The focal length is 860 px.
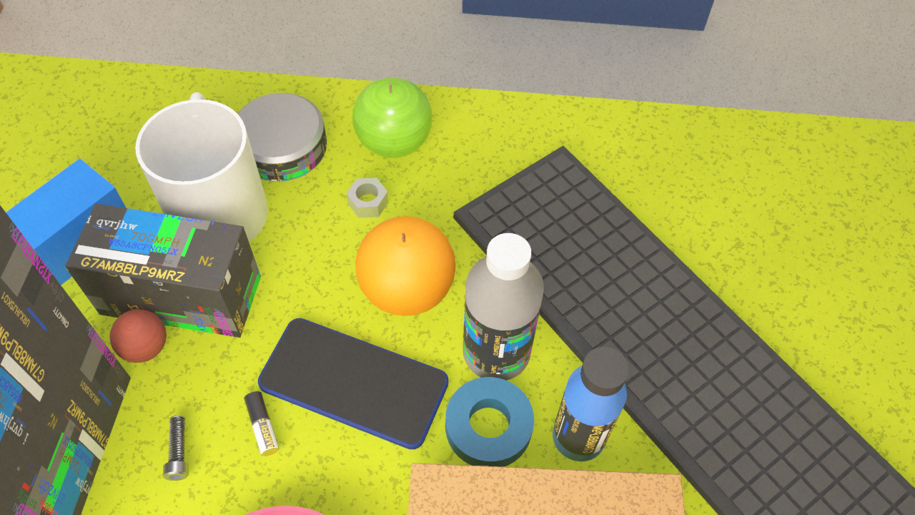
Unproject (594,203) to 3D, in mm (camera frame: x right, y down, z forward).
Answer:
(123, -49, 775)

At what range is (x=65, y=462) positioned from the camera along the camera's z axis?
604 millimetres

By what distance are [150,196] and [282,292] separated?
16.5 cm

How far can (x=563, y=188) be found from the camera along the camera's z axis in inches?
30.83

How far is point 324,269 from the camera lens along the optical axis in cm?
75.4

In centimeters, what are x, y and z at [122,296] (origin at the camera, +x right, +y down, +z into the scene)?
(-26.8, 3.1, 68.7)

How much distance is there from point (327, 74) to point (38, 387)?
148.7 cm

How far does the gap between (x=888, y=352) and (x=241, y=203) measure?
0.56 metres

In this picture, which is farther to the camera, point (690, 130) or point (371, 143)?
point (690, 130)

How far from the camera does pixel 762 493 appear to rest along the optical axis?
0.64 m

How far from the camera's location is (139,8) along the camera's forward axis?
6.758 ft

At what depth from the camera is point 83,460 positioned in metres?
0.63

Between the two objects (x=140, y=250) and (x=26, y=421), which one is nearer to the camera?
(x=26, y=421)

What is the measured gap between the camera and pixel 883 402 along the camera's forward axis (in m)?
0.70

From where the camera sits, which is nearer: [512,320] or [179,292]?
[512,320]

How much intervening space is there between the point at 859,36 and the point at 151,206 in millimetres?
1833

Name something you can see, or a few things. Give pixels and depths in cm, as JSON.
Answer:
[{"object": "battery", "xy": [261, 423], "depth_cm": 66.4}, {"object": "nut", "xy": [367, 189], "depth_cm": 79.0}]

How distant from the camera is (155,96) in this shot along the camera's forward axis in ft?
2.81
